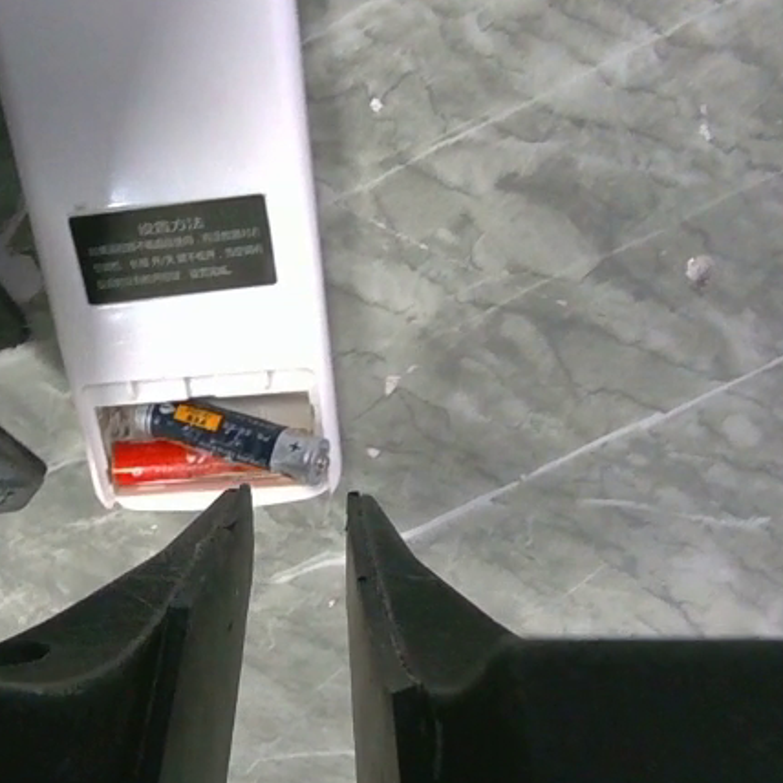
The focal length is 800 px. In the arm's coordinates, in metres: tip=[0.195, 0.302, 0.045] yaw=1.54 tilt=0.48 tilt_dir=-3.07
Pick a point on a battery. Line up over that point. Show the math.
Battery: pixel (240, 438)
Going straight down, the gripper lands at: (301, 480)
Gap right in the image ≈ -0.012 m
Gap up in the image ≈ 0.007 m
Image right, in the arm's axes = (cos(yaw), sin(yaw)) = (cos(1.54), sin(1.54)) = (0.031, 1.000)
Image up, in the arm's axes = (-sin(yaw), cos(yaw)) = (-1.000, 0.031)
Move = gap right × image right + gap up × image up = -0.012 × (0.031, 1.000) + 0.007 × (-1.000, 0.031) = (-0.007, -0.012) m
Goal = tip + move = (0.195, 0.302) + (-0.007, -0.012) = (0.188, 0.290) m
Distance to move = √((-0.007)² + (-0.012)²) = 0.014 m
Lined up before the move (within 0.02 m)? 0.014 < 0.02, so yes
